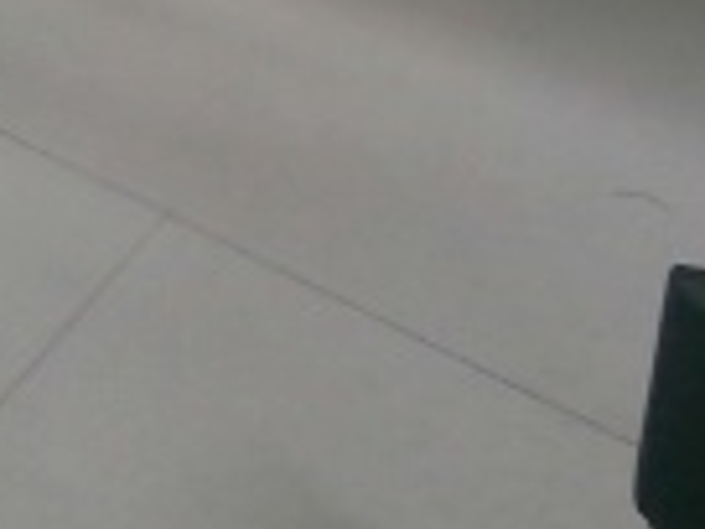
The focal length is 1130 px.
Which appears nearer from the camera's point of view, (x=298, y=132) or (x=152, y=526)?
(x=152, y=526)

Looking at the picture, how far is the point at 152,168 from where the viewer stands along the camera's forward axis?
173 mm

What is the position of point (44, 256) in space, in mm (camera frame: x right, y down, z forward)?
(-45, -1, 161)

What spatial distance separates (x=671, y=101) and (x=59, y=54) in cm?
10.0

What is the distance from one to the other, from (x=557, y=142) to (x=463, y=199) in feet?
0.06

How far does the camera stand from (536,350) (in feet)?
0.52

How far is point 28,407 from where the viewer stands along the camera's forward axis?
146mm

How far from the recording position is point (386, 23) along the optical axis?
0.20m

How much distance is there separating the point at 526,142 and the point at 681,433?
9.6 cm

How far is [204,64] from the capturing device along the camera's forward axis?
0.617 feet

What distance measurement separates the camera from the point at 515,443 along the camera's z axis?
0.15 m

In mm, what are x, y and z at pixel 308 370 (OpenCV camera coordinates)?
(-6, 14, 154)

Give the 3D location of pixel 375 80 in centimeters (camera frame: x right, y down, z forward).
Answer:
(0.3, -3.0, 18.9)

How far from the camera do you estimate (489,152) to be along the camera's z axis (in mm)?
180

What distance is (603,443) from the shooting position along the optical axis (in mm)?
152

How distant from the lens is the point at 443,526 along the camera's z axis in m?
0.14

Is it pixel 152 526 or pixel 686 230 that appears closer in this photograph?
pixel 152 526

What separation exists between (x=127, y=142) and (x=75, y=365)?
42mm

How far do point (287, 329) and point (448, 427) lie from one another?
2.5 centimetres

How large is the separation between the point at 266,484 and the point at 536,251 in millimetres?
54
